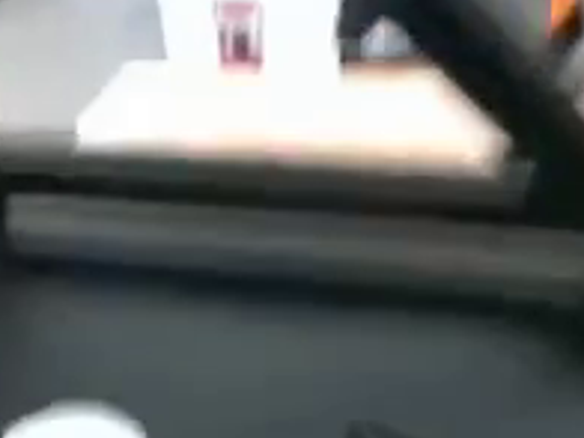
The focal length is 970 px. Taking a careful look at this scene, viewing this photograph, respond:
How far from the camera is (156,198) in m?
0.327

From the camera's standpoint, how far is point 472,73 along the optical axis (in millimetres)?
252

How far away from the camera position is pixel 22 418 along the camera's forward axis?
9.63 inches

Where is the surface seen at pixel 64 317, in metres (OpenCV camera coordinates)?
(-0.069, 0.030, 0.285)

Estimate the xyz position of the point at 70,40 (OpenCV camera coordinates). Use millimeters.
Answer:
(-676, -544, 2898)

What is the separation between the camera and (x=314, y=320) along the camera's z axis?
282 mm

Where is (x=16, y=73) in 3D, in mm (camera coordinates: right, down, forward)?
(-791, -422, 2707)

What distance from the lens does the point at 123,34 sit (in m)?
2.922

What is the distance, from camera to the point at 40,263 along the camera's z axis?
30.4cm

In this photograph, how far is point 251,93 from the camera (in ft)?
1.310

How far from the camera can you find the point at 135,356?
0.268 metres

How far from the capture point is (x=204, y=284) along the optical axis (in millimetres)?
298

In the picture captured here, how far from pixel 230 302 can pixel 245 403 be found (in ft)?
0.153

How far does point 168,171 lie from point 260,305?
0.067 meters
